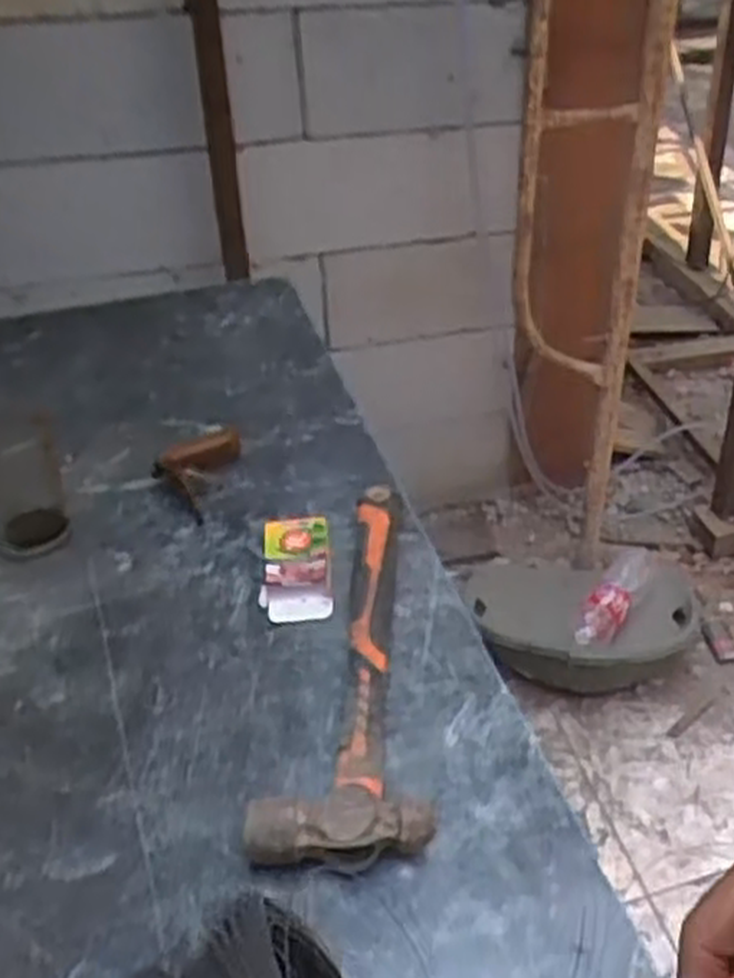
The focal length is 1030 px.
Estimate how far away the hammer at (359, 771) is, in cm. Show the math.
Opposite edges: (369, 488), (366, 866)
Actual size across the line of sight ≈ 28.5 cm
Size in pixels = √((369 − 366)² + (866 − 488)²) = 378 px
Distance = focal length × actual size ÷ size in pixels = 1030 × 28.5 ÷ 378 = 77.7 cm
